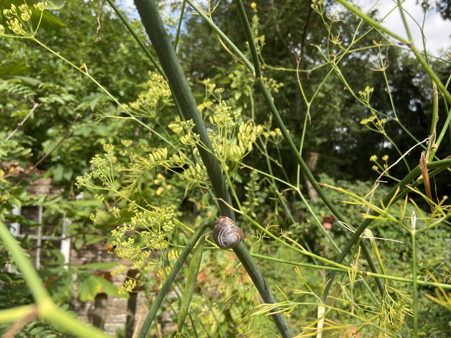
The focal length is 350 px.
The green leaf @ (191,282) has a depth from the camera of 27.4 cm.
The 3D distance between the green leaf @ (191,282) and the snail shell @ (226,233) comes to 4.7 cm.
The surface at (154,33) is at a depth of 21.9 cm.
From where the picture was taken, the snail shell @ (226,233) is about 27.8 cm away.
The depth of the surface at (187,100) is 24.8 cm.
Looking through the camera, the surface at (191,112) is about 25.5 cm away.
